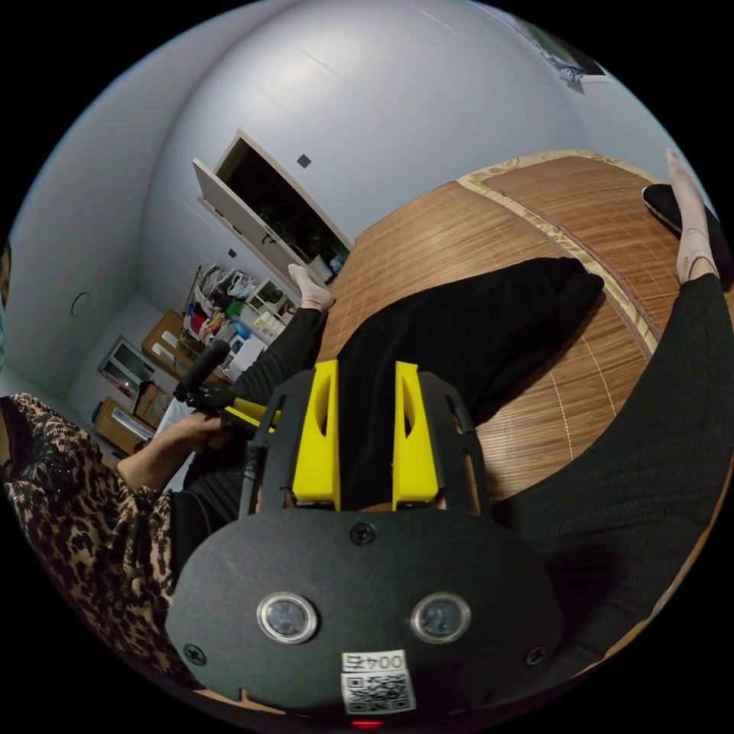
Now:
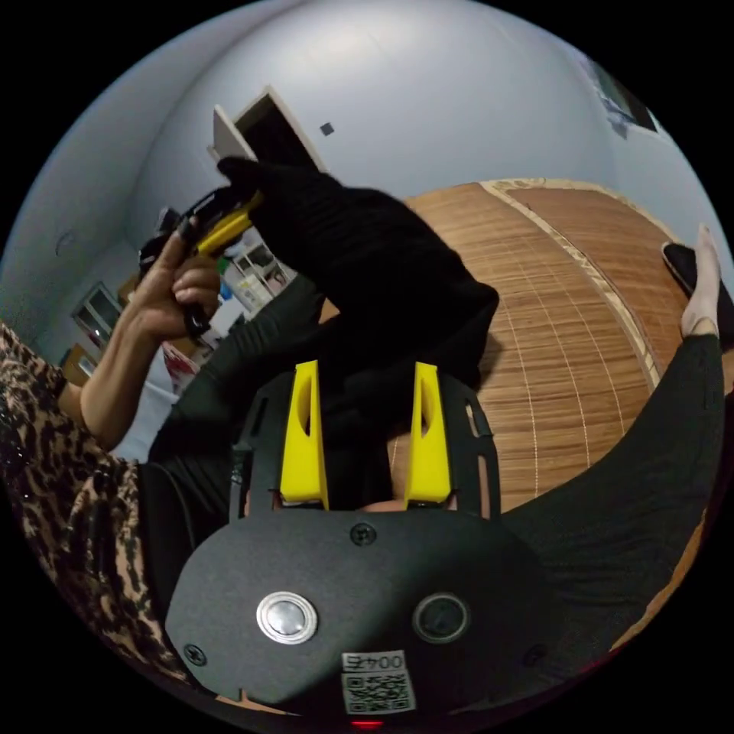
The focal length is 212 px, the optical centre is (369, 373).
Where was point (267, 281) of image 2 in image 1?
[280, 316]
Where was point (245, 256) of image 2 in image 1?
[256, 295]
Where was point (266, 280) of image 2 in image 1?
[280, 314]
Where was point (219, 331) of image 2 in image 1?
[242, 368]
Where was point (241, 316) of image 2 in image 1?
[261, 351]
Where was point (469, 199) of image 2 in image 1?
[447, 199]
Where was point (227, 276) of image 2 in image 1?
[243, 316]
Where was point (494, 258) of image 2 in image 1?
[469, 258]
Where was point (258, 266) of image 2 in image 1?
[270, 303]
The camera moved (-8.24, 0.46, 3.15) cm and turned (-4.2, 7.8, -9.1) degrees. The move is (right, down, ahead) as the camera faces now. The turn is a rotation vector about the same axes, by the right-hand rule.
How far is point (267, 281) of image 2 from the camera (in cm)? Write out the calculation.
Same point in image 1: (280, 316)
Lens distortion: too large to triangulate
Depth by eye ≈ 246.7 cm
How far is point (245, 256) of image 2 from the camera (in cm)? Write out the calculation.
Same point in image 1: (256, 295)
Lens distortion: too large to triangulate
Depth by eye ≈ 219.6 cm
